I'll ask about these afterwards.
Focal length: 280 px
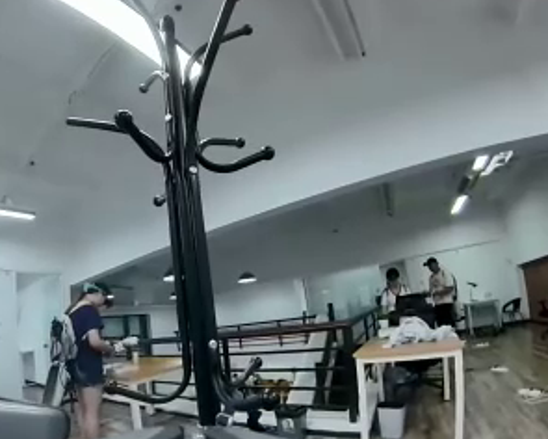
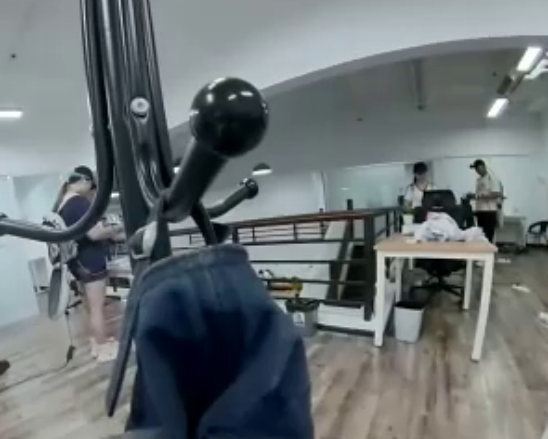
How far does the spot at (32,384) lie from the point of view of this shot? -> Roughly 1.40 m.
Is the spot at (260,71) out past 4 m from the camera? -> No.
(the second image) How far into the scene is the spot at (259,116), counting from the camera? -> Roughly 0.08 m.
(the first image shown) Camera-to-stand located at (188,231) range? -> It's about 0.37 m away.
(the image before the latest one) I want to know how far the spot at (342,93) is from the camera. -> 2.85 m or so.
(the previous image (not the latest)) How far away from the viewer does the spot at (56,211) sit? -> Close to 4.13 m.
